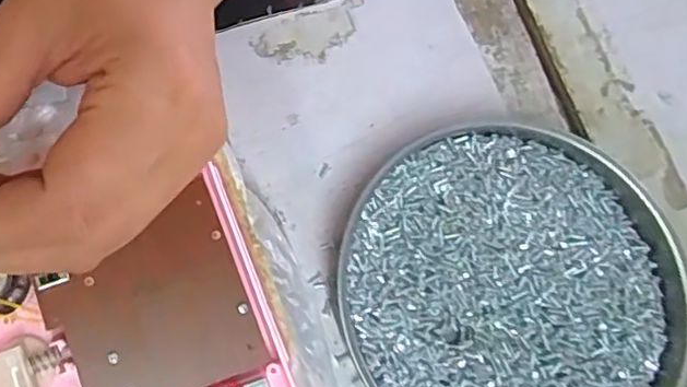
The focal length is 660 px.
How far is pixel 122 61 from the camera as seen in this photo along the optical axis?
0.157 metres

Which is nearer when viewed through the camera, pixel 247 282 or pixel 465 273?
pixel 247 282

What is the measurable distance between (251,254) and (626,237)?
16.0 cm

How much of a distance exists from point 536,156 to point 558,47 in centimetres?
5.8

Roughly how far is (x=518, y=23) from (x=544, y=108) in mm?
42

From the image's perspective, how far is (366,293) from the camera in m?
0.288

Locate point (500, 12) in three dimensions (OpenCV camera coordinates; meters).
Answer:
(0.070, -0.087, 0.333)

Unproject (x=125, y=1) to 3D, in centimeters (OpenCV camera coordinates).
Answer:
(-5.8, -5.1, 16.4)

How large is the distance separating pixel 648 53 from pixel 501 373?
0.518ft

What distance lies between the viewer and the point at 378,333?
0.934ft

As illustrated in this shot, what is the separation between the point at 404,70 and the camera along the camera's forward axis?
317 millimetres

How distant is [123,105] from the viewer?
0.506 feet

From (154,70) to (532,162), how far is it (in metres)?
0.194

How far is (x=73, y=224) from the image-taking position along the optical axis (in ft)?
0.498

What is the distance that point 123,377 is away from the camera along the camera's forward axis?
0.235 m

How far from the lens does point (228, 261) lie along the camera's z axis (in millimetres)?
253

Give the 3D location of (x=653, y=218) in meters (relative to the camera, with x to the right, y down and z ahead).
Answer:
(0.120, 0.007, 0.315)

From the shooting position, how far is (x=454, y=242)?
30.0 centimetres

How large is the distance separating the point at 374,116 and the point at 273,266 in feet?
0.304
